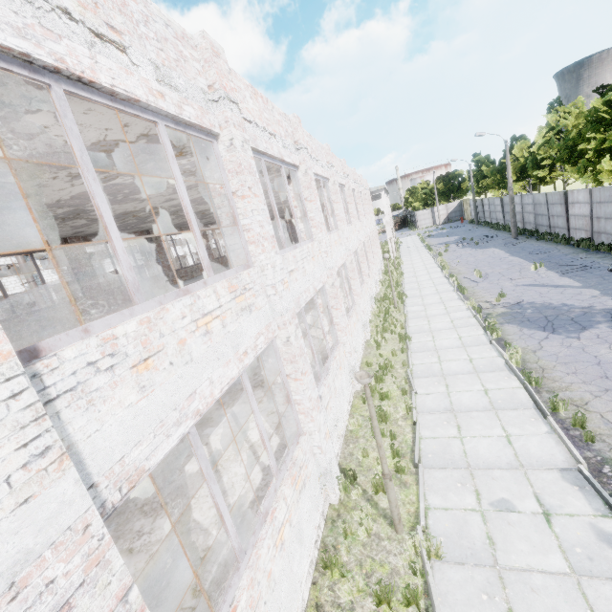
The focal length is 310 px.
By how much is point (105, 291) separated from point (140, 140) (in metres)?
11.0

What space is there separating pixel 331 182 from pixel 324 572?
41.9ft

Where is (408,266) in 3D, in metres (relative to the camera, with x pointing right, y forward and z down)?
(9.98, 29.70, -3.85)

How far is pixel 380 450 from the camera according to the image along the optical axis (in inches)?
209

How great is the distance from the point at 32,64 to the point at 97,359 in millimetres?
2449

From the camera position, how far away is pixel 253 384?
10594 millimetres

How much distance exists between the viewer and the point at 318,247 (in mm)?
9555

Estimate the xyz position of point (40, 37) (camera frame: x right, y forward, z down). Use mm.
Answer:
(-2151, 2480, -2174)

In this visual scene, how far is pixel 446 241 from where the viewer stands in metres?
38.9

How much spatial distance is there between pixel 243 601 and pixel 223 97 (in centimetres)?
693

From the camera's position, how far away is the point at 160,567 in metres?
5.00

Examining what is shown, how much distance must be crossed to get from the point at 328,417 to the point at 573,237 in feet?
84.6

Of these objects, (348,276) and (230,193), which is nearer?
(230,193)

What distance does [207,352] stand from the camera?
3.76 m

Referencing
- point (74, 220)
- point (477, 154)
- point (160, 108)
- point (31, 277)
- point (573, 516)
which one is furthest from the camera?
point (477, 154)

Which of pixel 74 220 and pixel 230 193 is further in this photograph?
pixel 74 220

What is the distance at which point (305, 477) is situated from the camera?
582 centimetres

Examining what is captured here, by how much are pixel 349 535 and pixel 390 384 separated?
5410 mm

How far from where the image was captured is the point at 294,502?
17.1 ft

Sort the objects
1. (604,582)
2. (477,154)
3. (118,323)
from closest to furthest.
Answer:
1. (118,323)
2. (604,582)
3. (477,154)

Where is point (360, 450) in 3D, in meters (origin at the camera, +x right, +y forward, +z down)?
(1.40, 7.77, 3.68)

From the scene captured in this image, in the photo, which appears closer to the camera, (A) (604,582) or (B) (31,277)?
(A) (604,582)

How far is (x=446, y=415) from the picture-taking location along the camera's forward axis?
27.8 ft
